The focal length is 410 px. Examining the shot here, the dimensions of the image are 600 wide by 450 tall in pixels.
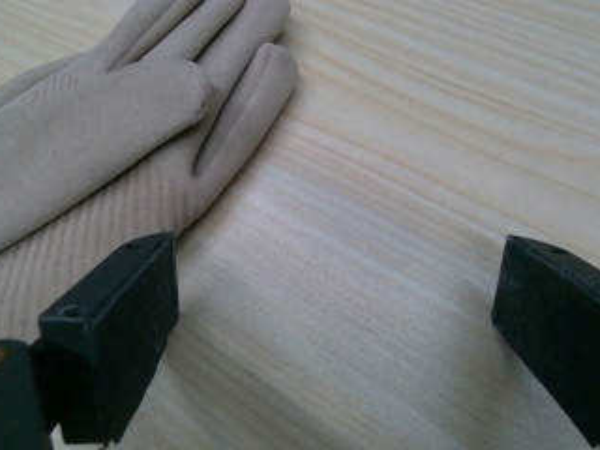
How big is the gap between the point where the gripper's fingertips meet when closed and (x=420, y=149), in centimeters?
4.8

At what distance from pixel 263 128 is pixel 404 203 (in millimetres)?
50

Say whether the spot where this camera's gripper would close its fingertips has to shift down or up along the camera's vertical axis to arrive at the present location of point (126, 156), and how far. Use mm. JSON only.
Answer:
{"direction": "up", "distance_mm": 25}

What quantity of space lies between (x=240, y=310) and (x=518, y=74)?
0.129m

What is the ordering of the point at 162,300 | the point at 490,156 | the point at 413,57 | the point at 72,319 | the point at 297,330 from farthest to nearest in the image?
the point at 413,57 > the point at 490,156 > the point at 297,330 > the point at 162,300 > the point at 72,319

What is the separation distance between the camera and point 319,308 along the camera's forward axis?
0.348 feet

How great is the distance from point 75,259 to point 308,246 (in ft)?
0.189

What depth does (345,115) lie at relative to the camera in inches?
5.43

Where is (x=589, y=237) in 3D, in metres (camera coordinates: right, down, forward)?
(0.083, 0.004, 0.117)

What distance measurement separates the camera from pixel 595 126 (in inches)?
5.36

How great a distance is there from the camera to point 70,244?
90mm

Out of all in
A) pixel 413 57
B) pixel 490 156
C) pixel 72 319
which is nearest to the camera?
pixel 72 319

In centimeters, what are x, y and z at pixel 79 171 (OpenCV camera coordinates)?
(-5.7, -1.4, 10.4)

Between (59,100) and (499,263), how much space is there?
132 millimetres

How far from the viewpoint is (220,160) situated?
0.120 meters

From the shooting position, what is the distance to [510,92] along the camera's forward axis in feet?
0.470

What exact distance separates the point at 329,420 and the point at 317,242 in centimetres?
4.6

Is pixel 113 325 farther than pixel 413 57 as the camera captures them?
No

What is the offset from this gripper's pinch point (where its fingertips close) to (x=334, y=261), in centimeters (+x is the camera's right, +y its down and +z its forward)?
(0.2, 0.4, 0.0)

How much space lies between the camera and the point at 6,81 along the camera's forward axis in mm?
143

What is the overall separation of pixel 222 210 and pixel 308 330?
1.70 inches

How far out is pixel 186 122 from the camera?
0.110 m

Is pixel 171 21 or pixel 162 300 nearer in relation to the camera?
pixel 162 300

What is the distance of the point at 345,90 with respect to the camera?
0.470ft

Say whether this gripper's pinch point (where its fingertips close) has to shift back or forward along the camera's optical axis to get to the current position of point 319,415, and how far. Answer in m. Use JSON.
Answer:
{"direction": "back", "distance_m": 0.019}

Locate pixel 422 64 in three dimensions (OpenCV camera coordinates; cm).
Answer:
(4.5, -5.9, 15.0)

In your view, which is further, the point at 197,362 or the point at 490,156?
the point at 490,156
